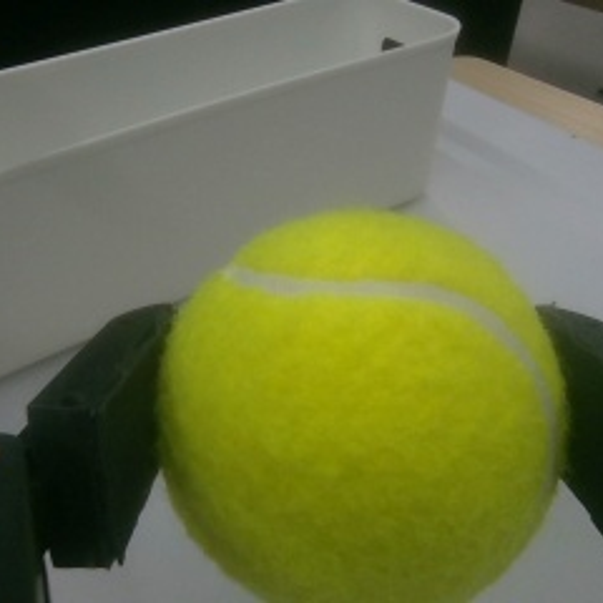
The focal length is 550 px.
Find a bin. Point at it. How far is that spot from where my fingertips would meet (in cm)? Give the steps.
Where the fingertips would meet: pixel (346, 333), depth: about 11.2 cm
Bin: pixel (121, 189), depth: about 21.3 cm
Forward = object depth - fingertip depth = 21.3 - 11.2 = 10.1 cm
Right of the fingertips: about -7.9 cm
Down from the fingertips: about -5.0 cm
Distance = sqrt(forward^2 + right^2 + down^2) = sqrt(10.1^2 + (-7.9)^2 + (-5.0)^2) = 13.8 cm
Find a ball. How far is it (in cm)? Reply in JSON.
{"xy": [363, 403], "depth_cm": 5.9}
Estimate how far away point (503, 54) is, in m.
1.321
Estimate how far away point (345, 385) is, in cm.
6.0
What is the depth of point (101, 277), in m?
0.231
